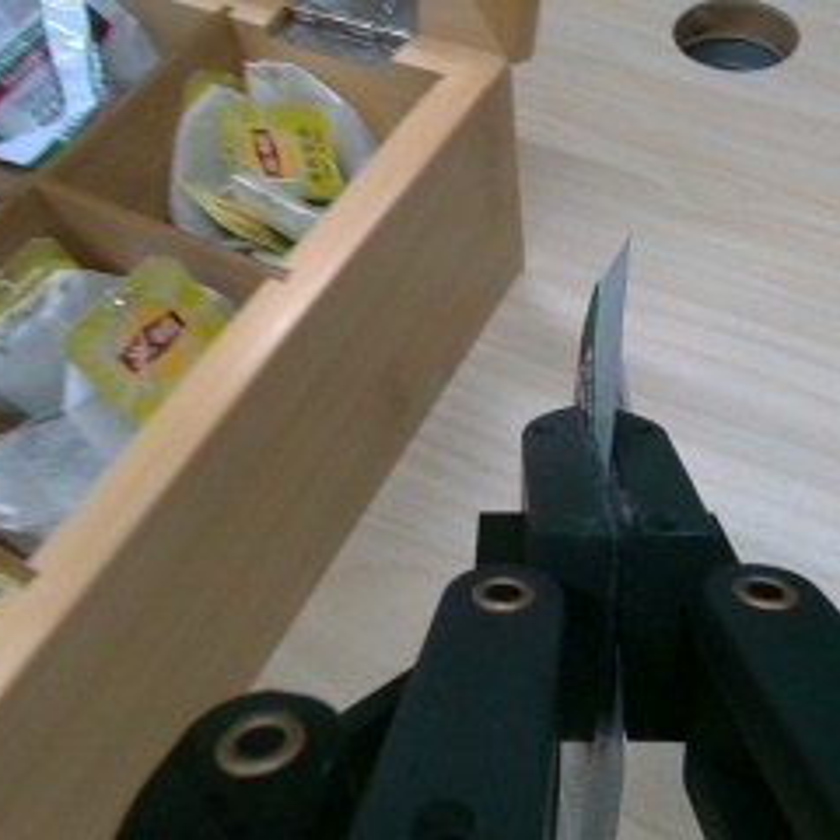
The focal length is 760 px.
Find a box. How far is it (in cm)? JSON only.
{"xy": [173, 575], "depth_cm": 14.0}
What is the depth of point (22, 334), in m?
0.172
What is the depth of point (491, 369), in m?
0.227
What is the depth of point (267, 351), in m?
0.142
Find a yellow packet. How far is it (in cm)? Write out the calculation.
Position in the image: (141, 334)
Edge pixels: (96, 385), (197, 283)
Size in pixels = √((197 − 96)² + (385 − 283)²) = 144 px
True size ≈ 2.8 cm
Depth = focal length × true size ÷ size in pixels = 760 × 2.8 ÷ 144 = 14.8 cm
